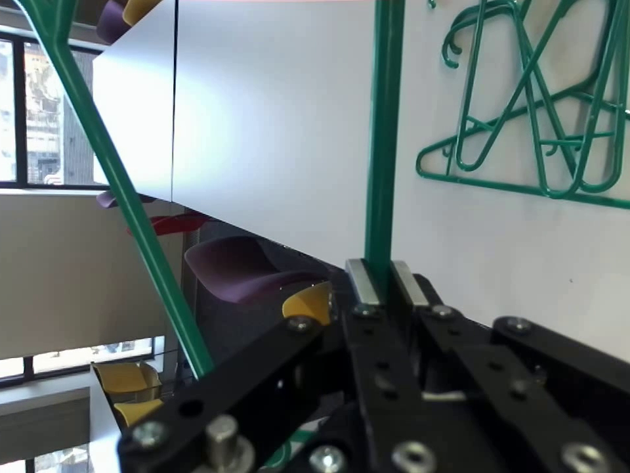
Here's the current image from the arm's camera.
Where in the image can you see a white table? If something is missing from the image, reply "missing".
(281,131)
